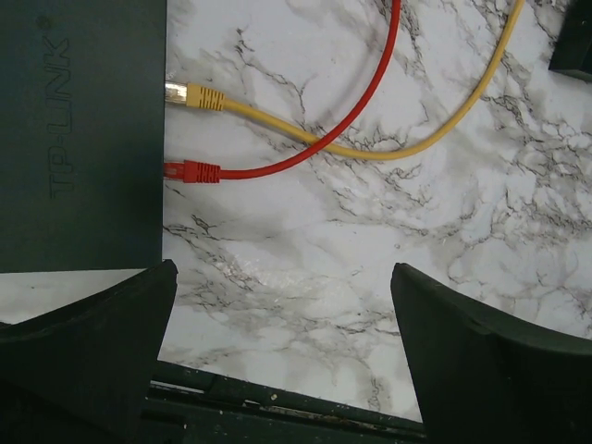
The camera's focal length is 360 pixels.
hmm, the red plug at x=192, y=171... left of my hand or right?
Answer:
left
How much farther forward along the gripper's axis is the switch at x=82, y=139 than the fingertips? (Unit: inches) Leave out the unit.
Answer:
2.8
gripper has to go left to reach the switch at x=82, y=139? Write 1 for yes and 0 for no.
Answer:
1
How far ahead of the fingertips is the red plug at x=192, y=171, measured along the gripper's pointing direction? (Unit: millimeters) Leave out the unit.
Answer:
82
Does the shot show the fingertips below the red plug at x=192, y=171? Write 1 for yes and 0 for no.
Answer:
1
